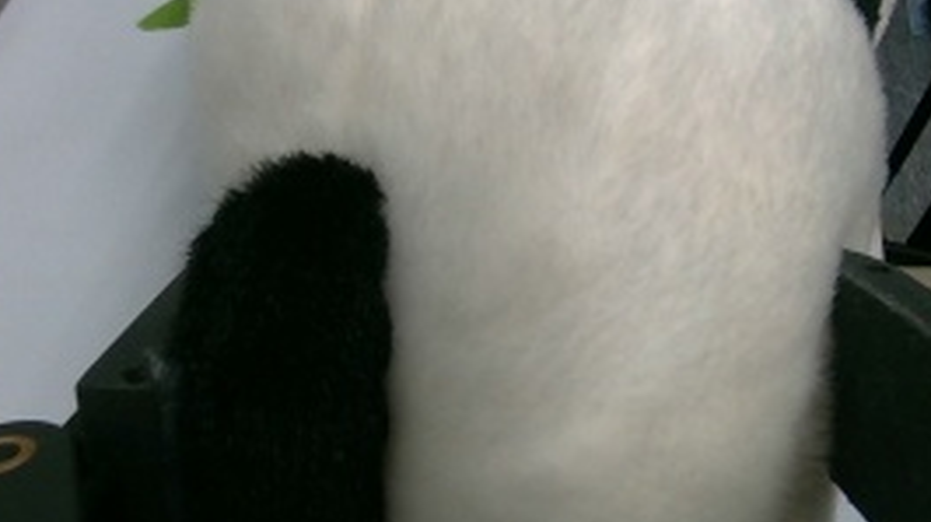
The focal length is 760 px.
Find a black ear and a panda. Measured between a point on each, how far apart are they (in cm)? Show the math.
Black ear: pixel (281, 331), depth ≈ 6.8 cm
Panda: pixel (540, 19), depth ≈ 6.8 cm
Difference in the image plane ≈ 3.6 cm
Depth difference = 6.8 - 6.8 = 0.0 cm
Straight-line distance = √(difference in the image plane² + depth difference²) = √(3.6² + 0.0²) = 3.6 cm
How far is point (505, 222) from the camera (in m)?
0.068
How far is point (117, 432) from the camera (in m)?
0.070
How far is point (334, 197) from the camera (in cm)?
7.0
